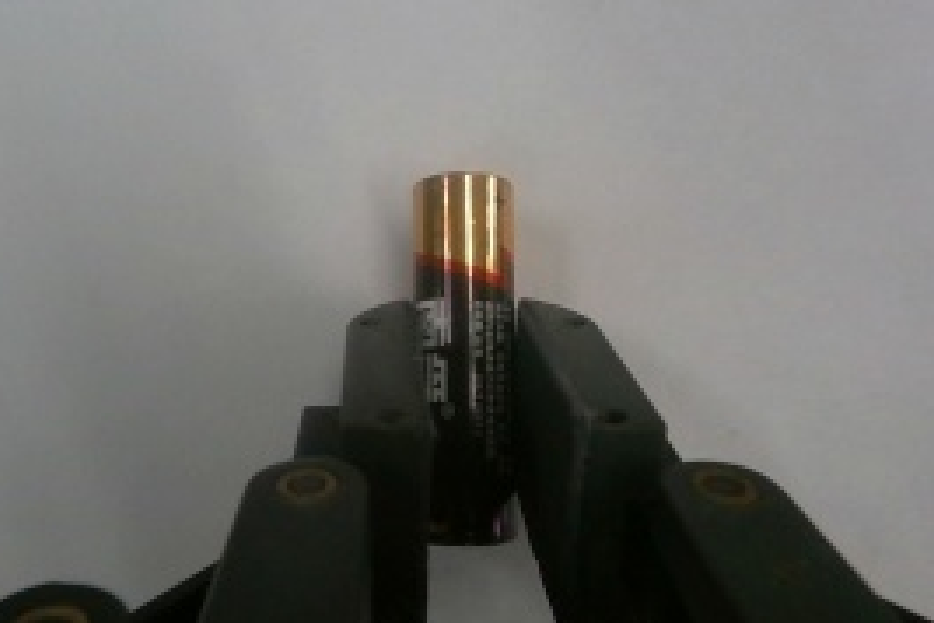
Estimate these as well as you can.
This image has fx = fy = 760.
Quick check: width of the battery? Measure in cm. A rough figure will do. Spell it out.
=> one centimetre
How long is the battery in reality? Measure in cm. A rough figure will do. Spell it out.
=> four centimetres
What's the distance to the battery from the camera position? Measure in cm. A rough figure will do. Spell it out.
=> nine centimetres
